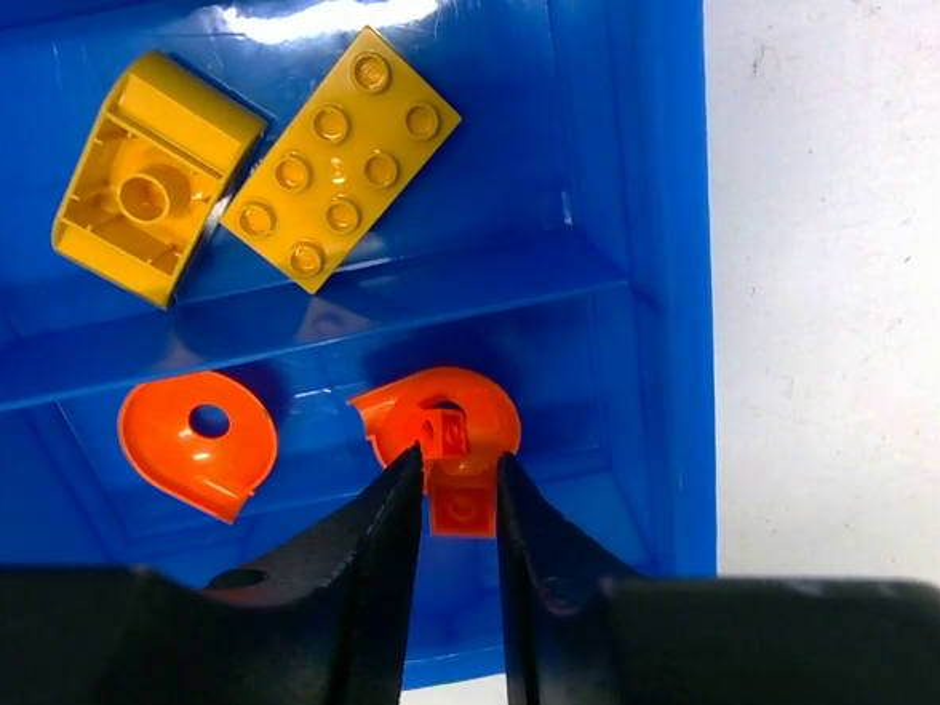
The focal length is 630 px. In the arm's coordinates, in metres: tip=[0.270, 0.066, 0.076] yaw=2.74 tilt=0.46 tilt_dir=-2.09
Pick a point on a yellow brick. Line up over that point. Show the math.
Yellow brick: pixel (373, 123)
Going straight down, the gripper lands at: (456, 441)
Error right in the image ≈ -0.021 m
Error up in the image ≈ 0.073 m
Image right, in the arm's axes = (cos(yaw), sin(yaw)) = (cos(2.74), sin(2.74)) = (-0.920, 0.391)
Image up, in the arm's axes = (-sin(yaw), cos(yaw)) = (-0.391, -0.920)
Move = error right × image right + error up × image up = -0.021 × (-0.920, 0.391) + 0.073 × (-0.391, -0.920) = (-0.009, -0.075) m
Goal = tip + move = (0.270, 0.066) + (-0.009, -0.075) = (0.261, -0.009) m
Length of the move = √((-0.009)² + (-0.075)²) = 0.076 m
Lined up before the move (within 0.02 m)? 0.076 ≥ 0.02, so no
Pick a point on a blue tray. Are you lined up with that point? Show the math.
Blue tray: pixel (539, 262)
Going straight down, the gripper lands at: (456, 441)
Error right in the image ≈ 0.023 m
Error up in the image ≈ 0.039 m
Image right, in the arm's axes = (cos(yaw), sin(yaw)) = (cos(2.74), sin(2.74)) = (-0.920, 0.391)
Image up, in the arm's axes = (-sin(yaw), cos(yaw)) = (-0.391, -0.920)
Move = error right × image right + error up × image up = 0.023 × (-0.920, 0.391) + 0.039 × (-0.391, -0.920) = (-0.036, -0.027) m
Goal = tip + move = (0.270, 0.066) + (-0.036, -0.027) = (0.234, 0.039) m
Length of the move = √((-0.036)² + (-0.027)²) = 0.045 m
Lined up (within 0.02 m)? 0.045 ≥ 0.02, so no
